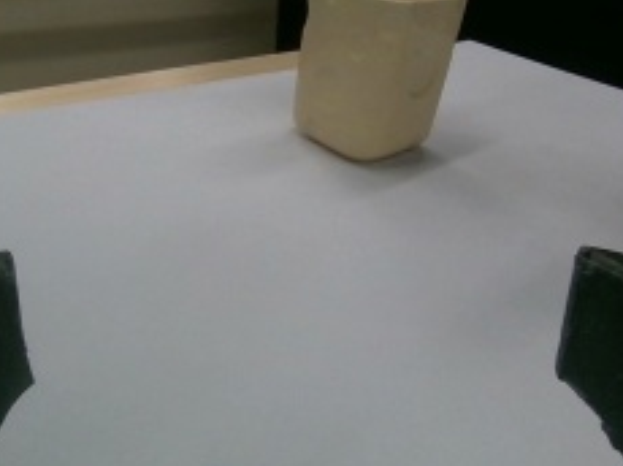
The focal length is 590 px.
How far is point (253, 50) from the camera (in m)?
1.927
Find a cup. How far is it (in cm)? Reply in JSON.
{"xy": [377, 39], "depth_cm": 35.3}
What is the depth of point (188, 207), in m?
0.340
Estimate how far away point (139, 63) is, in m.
1.708
